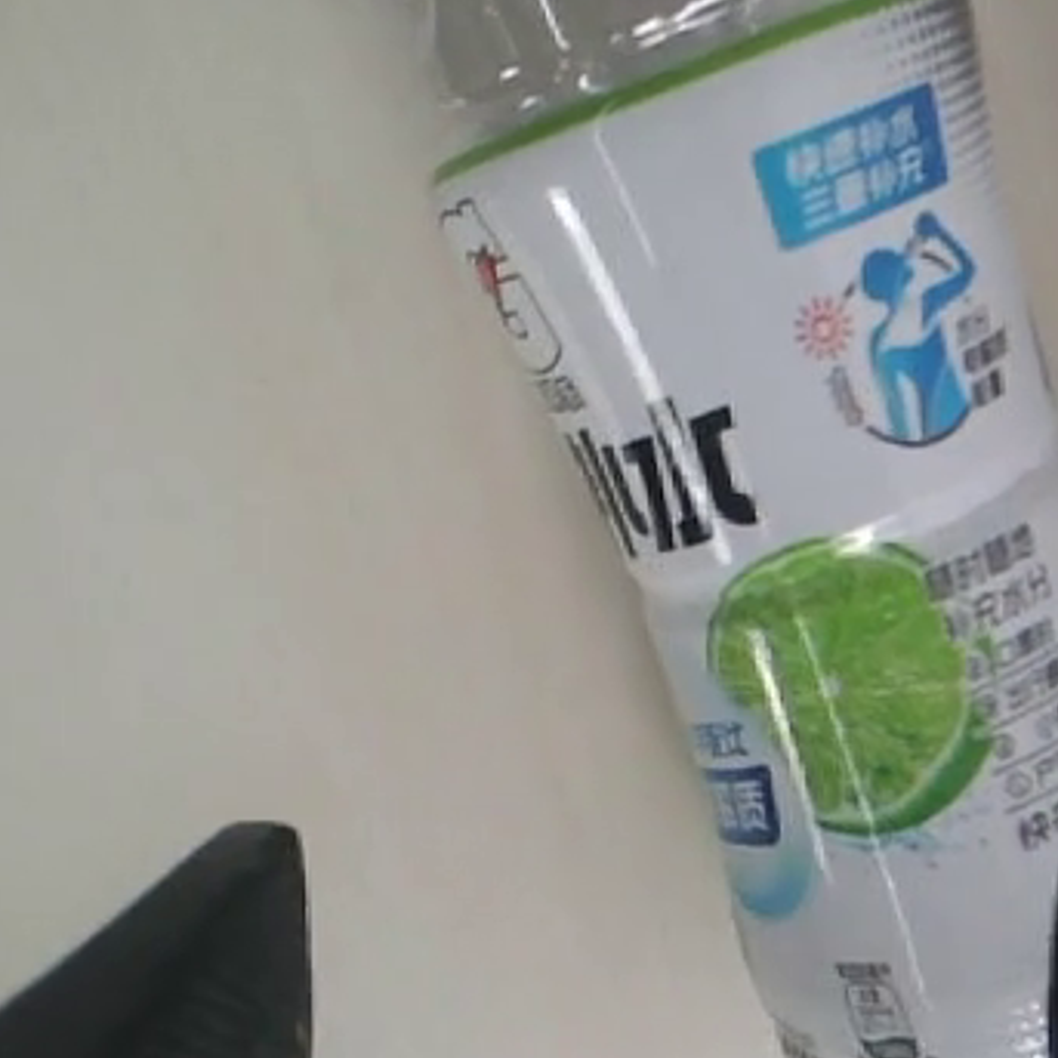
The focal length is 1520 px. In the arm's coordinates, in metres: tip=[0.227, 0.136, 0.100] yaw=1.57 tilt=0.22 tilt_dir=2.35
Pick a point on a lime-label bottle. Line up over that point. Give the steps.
Lime-label bottle: pixel (837, 606)
Going straight down, the gripper lands at: (557, 580)
Error right in the picture ~ 0.026 m
Error up in the picture ~ 0.012 m
Picture right, in the arm's axes = (cos(yaw), sin(yaw)) = (cos(1.57), sin(1.57)) = (0.001, 1.000)
Picture up, in the arm's axes = (-sin(yaw), cos(yaw)) = (-1.000, 0.001)
Move = error right * picture right + error up * picture up = 0.026 * (0.001, 1.000) + 0.012 * (-1.000, 0.001) = (-0.012, 0.026) m
Target = tip + move = (0.227, 0.136) + (-0.012, 0.026) = (0.215, 0.162) m
Distance to move = sqrt((-0.012)**2 + 0.026**2) = 0.029 m
Already lined up (within 0.02 m)? 0.029 >= 0.02, so no
